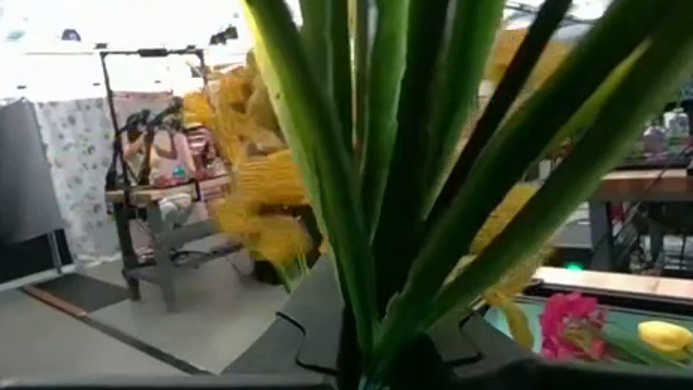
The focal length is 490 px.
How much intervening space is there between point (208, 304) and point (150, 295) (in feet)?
2.113

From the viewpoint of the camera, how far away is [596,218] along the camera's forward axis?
1586mm

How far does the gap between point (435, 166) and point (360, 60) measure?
0.81 inches

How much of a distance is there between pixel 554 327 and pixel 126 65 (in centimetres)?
409.7

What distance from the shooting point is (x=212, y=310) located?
3.224m

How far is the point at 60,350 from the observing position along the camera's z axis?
2.813 metres

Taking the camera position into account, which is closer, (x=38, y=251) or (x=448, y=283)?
(x=448, y=283)

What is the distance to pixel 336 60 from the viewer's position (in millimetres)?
77

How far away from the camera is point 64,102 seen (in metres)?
3.853

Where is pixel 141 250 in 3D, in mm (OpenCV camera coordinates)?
(-1624, 437, 3727)

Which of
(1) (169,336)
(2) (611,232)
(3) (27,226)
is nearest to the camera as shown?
(2) (611,232)

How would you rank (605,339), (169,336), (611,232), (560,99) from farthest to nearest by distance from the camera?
(169,336), (611,232), (605,339), (560,99)

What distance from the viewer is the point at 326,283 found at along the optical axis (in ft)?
0.283

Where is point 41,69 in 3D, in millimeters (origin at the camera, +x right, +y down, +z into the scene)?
(-2527, -1039, 3834)

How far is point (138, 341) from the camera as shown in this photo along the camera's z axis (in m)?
2.840

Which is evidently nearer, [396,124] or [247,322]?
[396,124]

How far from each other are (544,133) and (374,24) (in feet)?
0.099

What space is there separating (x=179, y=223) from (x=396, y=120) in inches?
142.25

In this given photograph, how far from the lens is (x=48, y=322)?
3.262 meters

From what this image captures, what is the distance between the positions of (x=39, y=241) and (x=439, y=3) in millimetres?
4527

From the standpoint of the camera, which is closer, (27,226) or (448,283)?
(448,283)

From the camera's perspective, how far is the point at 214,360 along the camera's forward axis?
98.07 inches

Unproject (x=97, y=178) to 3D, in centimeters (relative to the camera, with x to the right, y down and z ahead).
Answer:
(-210.4, -13.9, 396.2)
